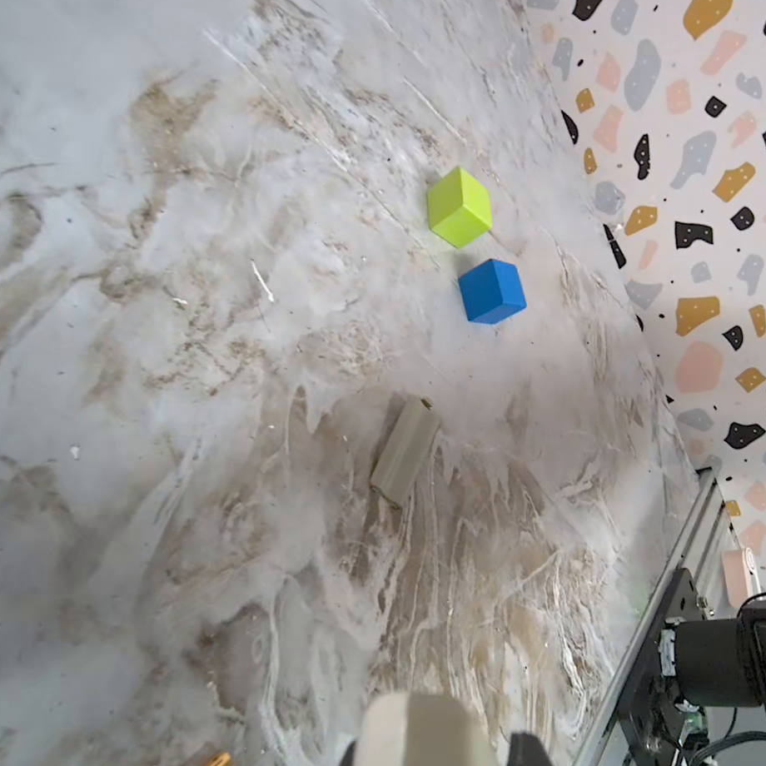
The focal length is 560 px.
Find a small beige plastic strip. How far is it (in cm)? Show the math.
Position in the image: (405, 454)
Edge pixels: (384, 496), (428, 406)
Apparent size = √((428 - 384)² + (496 - 406)²) = 100 px
Actual size ≈ 5.5 cm
Depth = focal length · actual size / apparent size = 560 · 5.5 / 100 = 30.8 cm
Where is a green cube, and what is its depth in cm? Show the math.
Position in the image: (460, 201)
Edge pixels: (434, 184), (483, 232)
Apparent size = √((483 - 434)² + (232 - 184)²) = 69 px
Actual size ≈ 4.3 cm
Depth = focal length · actual size / apparent size = 560 · 4.3 / 69 = 34.9 cm
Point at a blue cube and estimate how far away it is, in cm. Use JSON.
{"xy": [494, 294], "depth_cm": 36.3}
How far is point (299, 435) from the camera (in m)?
0.253
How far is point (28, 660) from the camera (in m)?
0.164
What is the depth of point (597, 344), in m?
0.532
